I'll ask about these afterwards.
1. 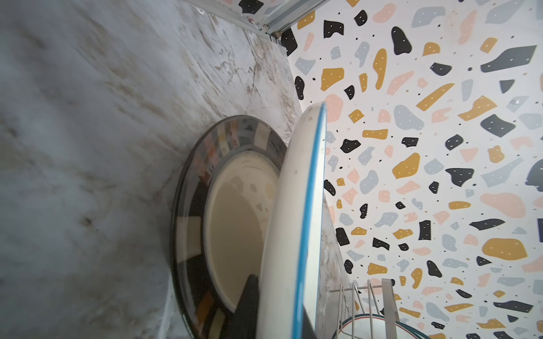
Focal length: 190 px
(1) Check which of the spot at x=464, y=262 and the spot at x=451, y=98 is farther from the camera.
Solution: The spot at x=464, y=262
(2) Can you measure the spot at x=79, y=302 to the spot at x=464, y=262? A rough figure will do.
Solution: 671 mm
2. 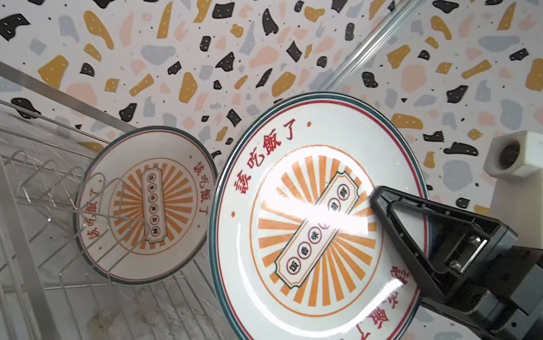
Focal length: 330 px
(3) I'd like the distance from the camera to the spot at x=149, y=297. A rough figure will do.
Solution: 400 mm
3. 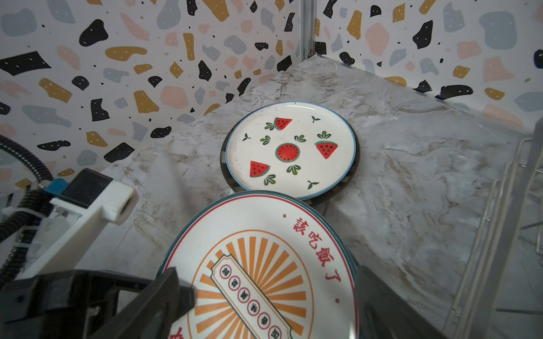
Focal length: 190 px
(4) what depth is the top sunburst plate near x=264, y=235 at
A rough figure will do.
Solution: 194 mm
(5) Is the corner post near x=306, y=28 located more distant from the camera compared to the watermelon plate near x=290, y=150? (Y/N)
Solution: Y
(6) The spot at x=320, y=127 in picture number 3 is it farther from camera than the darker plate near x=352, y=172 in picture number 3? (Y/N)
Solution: Y
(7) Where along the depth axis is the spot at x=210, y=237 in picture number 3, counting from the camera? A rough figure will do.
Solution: 194 mm
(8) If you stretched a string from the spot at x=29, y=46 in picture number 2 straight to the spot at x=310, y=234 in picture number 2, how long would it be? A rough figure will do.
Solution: 473 mm
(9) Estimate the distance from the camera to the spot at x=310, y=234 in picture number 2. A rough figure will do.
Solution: 252 mm
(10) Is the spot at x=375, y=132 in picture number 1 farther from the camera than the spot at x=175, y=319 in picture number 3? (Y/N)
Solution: Y
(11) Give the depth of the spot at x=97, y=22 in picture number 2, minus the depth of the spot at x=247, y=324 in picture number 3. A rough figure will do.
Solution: 316 mm
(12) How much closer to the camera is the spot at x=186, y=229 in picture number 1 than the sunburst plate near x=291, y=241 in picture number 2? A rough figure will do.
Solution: 123 mm
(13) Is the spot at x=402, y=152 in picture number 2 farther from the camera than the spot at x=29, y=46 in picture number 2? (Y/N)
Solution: N
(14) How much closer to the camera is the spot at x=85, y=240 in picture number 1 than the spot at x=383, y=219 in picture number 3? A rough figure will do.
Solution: 148 mm
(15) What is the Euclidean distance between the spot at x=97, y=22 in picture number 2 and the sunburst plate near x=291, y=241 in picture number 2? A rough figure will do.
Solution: 449 mm
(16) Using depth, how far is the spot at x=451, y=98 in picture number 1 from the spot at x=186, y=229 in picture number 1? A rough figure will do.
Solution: 491 mm
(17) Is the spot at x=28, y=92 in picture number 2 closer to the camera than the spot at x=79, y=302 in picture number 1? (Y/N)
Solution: N
